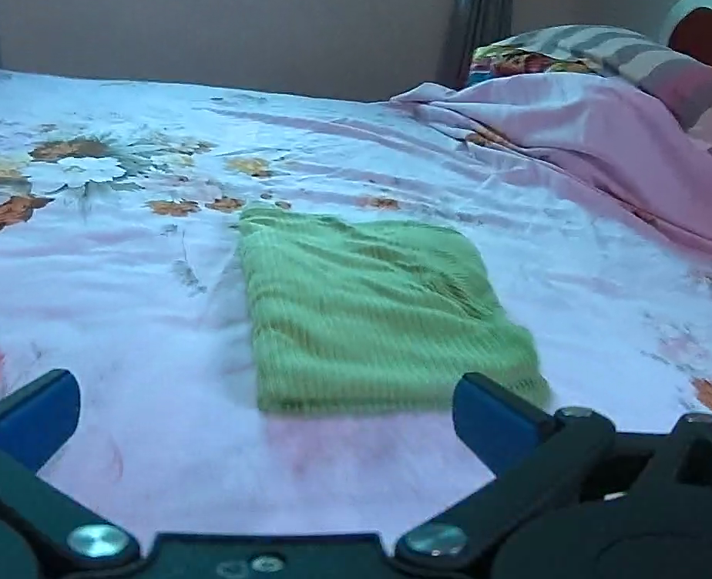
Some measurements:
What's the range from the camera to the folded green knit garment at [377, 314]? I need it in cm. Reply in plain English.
It's about 44.0 centimetres away.
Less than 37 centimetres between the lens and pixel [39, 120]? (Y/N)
N
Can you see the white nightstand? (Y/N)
N
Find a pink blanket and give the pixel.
[592, 133]
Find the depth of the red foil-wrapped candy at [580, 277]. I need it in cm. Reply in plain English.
No red foil-wrapped candy in view, so I can't say.
